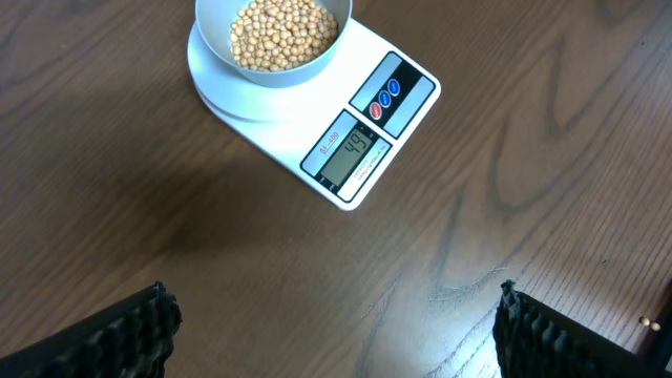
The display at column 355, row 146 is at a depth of 30.4 cm.
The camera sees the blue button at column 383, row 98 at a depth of 31.2 cm.
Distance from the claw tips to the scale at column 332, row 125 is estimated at 22.8 cm.
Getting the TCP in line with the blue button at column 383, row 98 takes 4.2 cm right and 1.0 cm up.
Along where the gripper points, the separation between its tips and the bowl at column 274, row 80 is 20.6 cm.
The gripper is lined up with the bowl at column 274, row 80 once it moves 5.0 cm left and 3.2 cm up.
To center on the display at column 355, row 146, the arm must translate right.
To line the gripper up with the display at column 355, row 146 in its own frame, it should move 1.5 cm right and 2.7 cm down.
